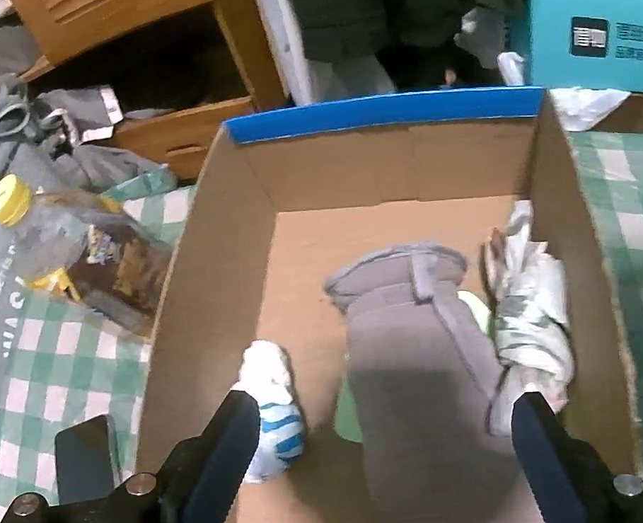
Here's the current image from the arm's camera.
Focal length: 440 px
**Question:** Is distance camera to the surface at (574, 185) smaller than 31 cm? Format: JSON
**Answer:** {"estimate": true}

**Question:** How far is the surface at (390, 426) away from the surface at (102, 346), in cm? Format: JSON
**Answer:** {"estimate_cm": 30.0}

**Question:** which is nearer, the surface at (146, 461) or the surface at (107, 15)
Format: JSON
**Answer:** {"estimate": "surface at (146, 461)"}

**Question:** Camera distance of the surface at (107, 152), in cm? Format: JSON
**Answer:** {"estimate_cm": 83.9}

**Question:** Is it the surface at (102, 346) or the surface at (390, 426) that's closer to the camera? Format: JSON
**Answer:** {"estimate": "surface at (390, 426)"}

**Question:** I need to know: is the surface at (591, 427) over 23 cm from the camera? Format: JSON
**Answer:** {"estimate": false}

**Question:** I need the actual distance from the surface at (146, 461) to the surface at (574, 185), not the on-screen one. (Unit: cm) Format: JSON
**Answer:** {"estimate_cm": 26.8}

